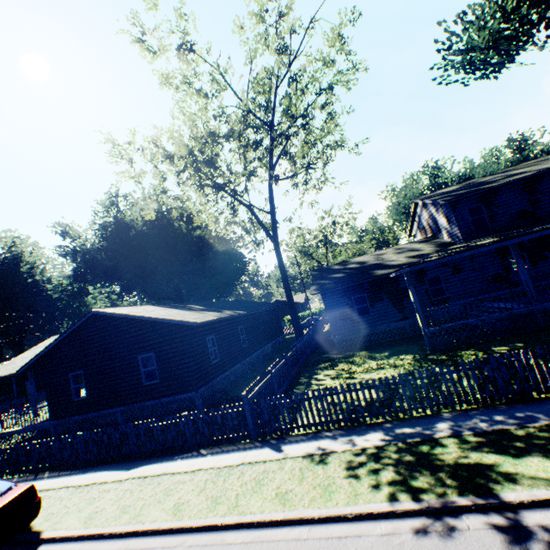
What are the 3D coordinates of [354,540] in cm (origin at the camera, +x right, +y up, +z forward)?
(134, -447, 463)

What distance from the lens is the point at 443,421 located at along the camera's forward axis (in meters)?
7.28

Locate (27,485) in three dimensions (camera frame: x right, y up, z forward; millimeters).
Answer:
(-6653, -5638, 7379)

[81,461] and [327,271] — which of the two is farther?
[327,271]

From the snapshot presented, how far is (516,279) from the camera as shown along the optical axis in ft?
57.3

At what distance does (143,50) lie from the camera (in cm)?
1945

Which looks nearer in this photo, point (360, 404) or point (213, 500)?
point (213, 500)

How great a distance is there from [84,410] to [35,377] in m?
47.2

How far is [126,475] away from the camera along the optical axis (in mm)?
8984

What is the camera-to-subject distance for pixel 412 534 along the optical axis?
4.46 meters

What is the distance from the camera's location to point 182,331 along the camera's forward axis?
48.1ft

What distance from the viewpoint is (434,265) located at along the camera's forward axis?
18703 mm

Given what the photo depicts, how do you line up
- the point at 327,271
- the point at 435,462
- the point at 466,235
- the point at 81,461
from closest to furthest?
the point at 435,462, the point at 81,461, the point at 466,235, the point at 327,271

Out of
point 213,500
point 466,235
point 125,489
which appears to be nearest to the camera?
point 213,500

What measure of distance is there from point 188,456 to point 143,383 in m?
7.28

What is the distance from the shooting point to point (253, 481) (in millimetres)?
6828

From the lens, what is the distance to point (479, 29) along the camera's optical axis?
1664 centimetres

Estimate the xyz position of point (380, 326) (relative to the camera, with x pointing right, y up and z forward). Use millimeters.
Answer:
(7369, -3639, 19250)

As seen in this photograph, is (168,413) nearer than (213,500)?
No

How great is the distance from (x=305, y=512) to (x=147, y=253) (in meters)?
34.1

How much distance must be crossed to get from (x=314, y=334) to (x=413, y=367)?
1489 centimetres

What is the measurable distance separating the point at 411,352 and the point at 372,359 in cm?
205

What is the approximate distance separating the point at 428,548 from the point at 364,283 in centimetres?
1654
